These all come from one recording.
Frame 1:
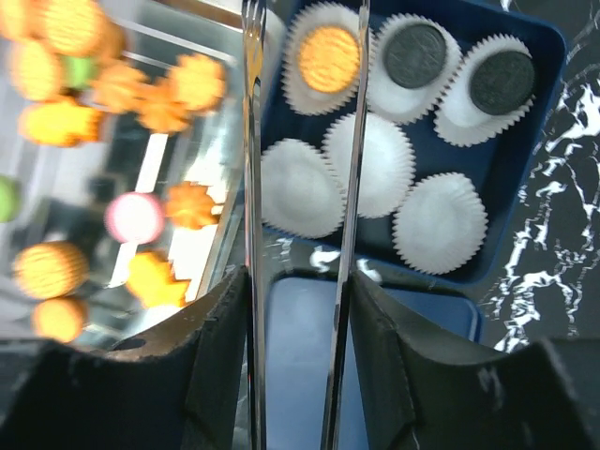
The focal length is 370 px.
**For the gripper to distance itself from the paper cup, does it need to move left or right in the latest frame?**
left

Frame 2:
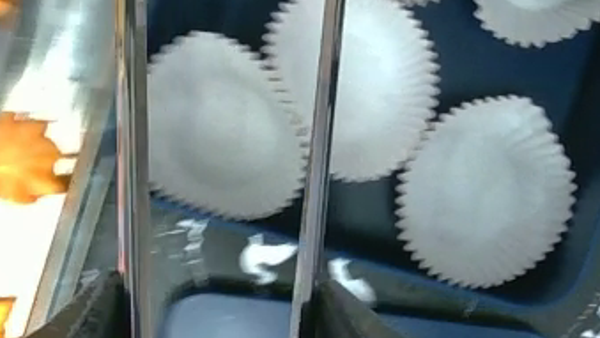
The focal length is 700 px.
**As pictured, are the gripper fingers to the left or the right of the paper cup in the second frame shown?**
left

